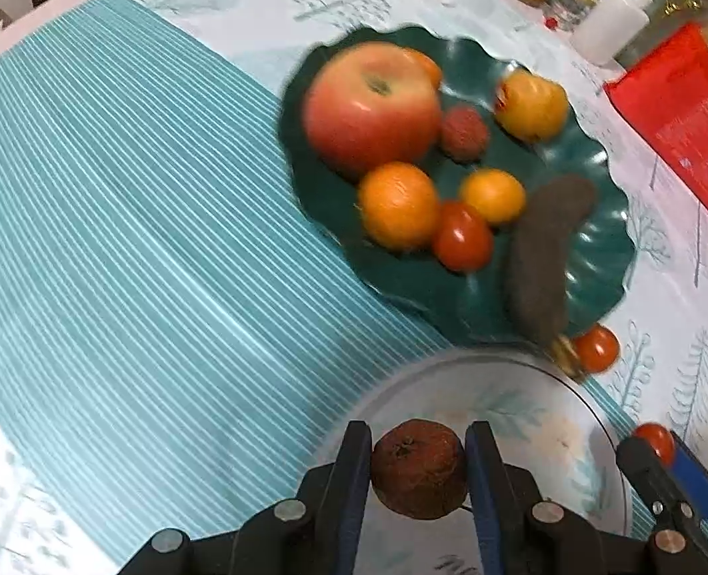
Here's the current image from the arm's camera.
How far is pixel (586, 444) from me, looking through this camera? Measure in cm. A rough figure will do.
20 cm.
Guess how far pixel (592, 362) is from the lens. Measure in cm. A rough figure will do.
20 cm.
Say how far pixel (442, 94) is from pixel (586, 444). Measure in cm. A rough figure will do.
25 cm.
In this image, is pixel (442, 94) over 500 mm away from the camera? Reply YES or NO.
NO.
